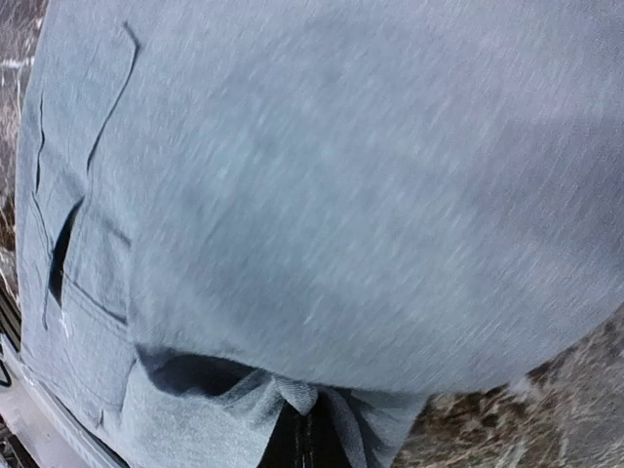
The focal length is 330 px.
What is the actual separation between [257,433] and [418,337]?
0.064m

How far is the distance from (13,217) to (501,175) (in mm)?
269

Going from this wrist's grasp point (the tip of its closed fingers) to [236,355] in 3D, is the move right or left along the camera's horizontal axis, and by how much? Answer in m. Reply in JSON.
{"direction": "left", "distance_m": 0.021}

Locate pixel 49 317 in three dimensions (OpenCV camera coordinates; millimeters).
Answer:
(-144, 47, 147)

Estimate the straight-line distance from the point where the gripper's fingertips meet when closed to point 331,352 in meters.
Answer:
0.022

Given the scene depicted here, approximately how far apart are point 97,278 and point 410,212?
0.123m

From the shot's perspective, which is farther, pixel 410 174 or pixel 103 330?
pixel 103 330

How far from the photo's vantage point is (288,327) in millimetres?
90

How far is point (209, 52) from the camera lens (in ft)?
0.282

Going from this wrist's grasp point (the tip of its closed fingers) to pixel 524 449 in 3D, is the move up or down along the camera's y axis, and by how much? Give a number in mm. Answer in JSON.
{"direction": "down", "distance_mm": 17}

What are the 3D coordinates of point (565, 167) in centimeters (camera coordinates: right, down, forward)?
(6.2, -1.6, 6.1)

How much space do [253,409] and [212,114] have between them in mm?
92

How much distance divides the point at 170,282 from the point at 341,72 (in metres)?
0.080

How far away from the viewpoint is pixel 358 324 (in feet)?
0.275

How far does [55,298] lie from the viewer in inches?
5.52

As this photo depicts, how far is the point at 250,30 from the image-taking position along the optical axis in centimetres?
8.0

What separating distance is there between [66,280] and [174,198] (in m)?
0.087

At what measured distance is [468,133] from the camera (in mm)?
69

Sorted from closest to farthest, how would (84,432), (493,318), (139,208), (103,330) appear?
1. (493,318)
2. (139,208)
3. (103,330)
4. (84,432)

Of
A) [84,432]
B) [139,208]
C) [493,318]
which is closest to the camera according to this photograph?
[493,318]

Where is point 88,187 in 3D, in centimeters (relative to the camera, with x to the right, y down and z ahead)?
(-8.7, -1.9, 11.5)

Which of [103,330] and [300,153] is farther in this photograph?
[103,330]

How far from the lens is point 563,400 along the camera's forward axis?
2.71 inches

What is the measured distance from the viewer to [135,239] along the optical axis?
0.107m

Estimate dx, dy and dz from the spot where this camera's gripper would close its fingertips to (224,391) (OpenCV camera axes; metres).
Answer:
(-0.027, 0.001, 0.008)

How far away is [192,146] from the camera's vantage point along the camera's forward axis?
93 mm

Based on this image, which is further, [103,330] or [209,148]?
[103,330]
